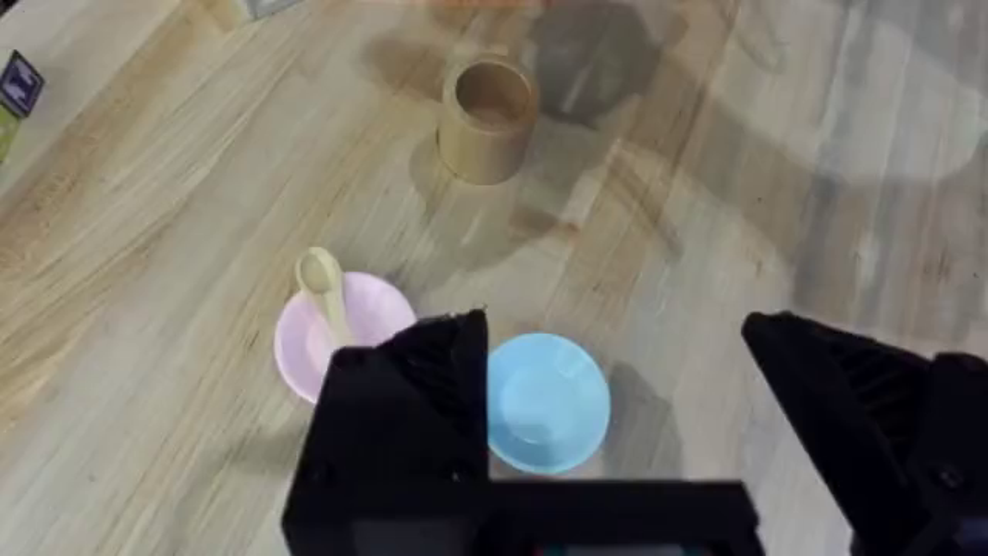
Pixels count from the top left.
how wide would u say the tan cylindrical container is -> 2.1 in
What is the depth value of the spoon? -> 12.7 in
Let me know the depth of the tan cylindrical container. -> 13.9 in
